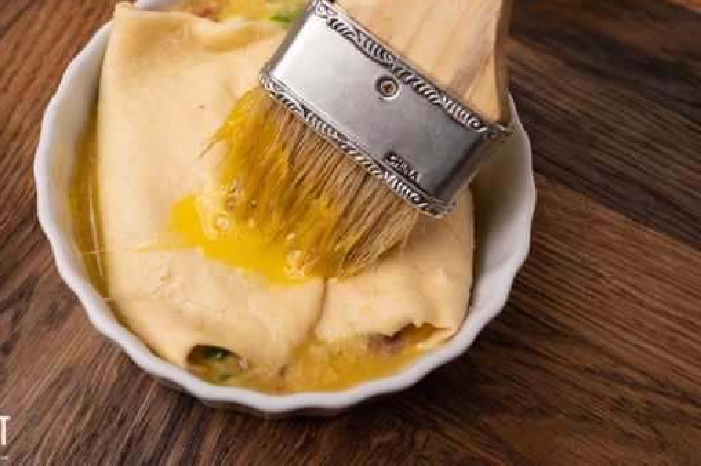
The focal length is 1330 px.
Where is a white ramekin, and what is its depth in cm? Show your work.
Pixel: (490, 204)
Opposite edges: (39, 142), (507, 287)
Size in the image = √((507 − 39)² + (287 − 142)²) = 490 px
Actual size ≈ 12.1 cm
Depth = focal length × actual size / size in the image = 1330 × 12.1 / 490 = 32.8 cm
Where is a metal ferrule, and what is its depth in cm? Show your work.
Pixel: (380, 108)
Opposite edges: (289, 36), (471, 179)
Size in the image = √((471 − 289)² + (179 − 36)²) = 231 px
Actual size ≈ 5.1 cm
Depth = focal length × actual size / size in the image = 1330 × 5.1 / 231 = 29.4 cm
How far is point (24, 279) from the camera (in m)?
0.351
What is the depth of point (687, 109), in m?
0.385
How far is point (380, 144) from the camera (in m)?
0.295
